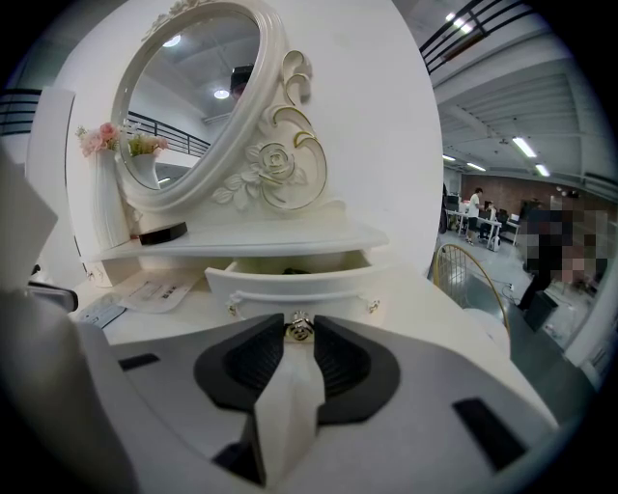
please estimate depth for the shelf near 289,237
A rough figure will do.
approx. 0.15 metres

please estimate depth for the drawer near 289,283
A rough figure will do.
approx. 0.12 metres

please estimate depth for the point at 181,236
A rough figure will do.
approx. 0.20 metres

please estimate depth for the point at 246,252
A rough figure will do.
approx. 0.14 metres

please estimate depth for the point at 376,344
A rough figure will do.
approx. 0.06 metres

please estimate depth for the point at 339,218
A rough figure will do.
approx. 0.25 metres

